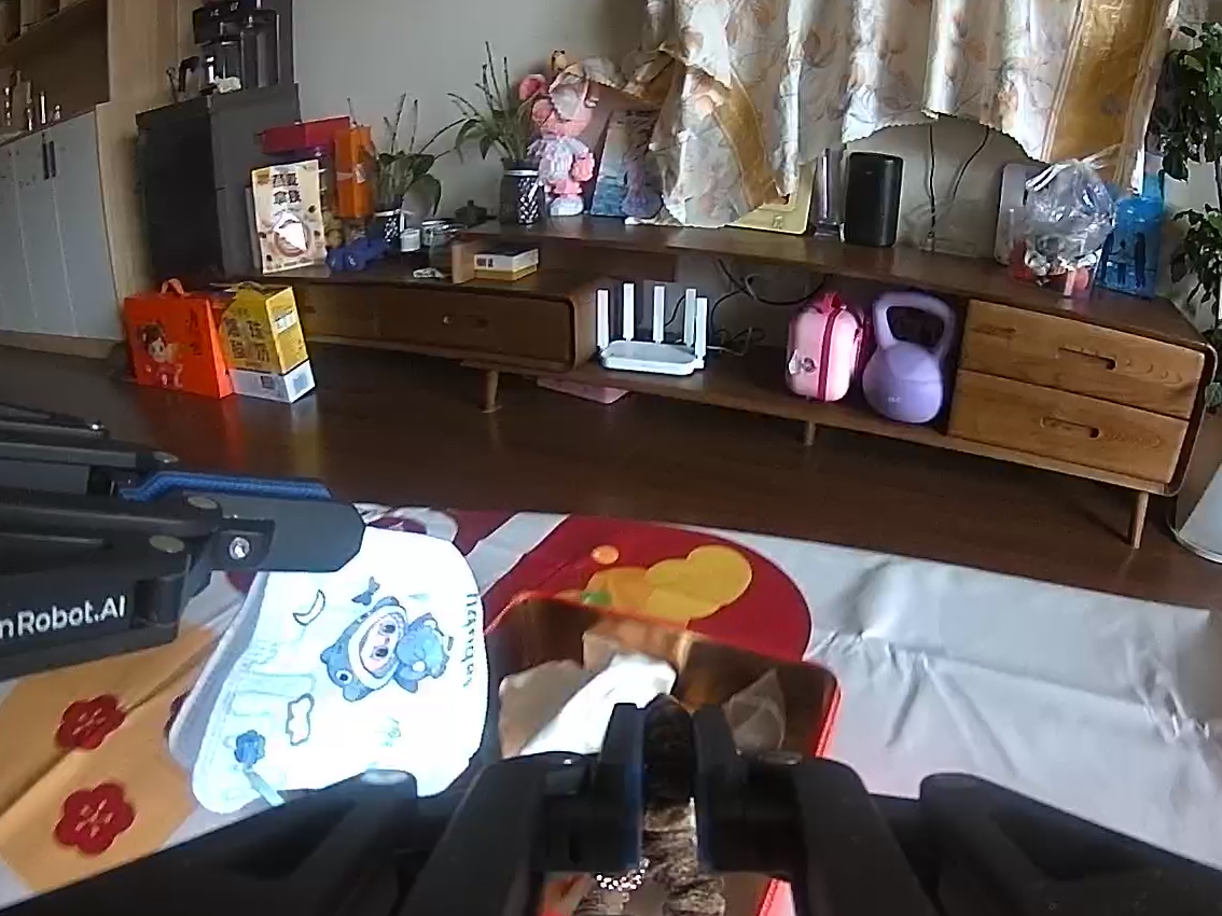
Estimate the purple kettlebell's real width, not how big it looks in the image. 14 cm
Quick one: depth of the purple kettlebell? 154 cm
